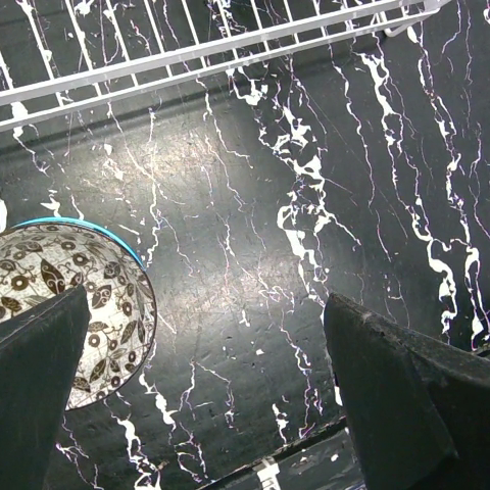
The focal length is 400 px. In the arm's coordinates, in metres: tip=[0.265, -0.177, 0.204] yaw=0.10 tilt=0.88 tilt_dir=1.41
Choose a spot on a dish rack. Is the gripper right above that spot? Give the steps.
Dish rack: at (235, 46)
Where the gripper would land: (140, 263)
Offset right in the picture ≈ 0.043 m
Offset up in the picture ≈ 0.136 m
Picture right, in the arm's axes = (cos(yaw), sin(yaw)) = (cos(0.10), sin(0.10)) = (0.995, 0.100)
Picture up, in the arm's axes = (-sin(yaw), cos(yaw)) = (-0.100, 0.995)
Move = offset right · picture right + offset up · picture up = 0.043 · (0.995, 0.100) + 0.136 · (-0.100, 0.995) = (0.029, 0.140) m
New position = tip + move = (0.265, -0.177) + (0.029, 0.140) = (0.294, -0.037) m
Distance to move = √(0.029² + 0.140²) = 0.143 m
Lined up (within 0.02 m)? 0.143 ≥ 0.02, so no
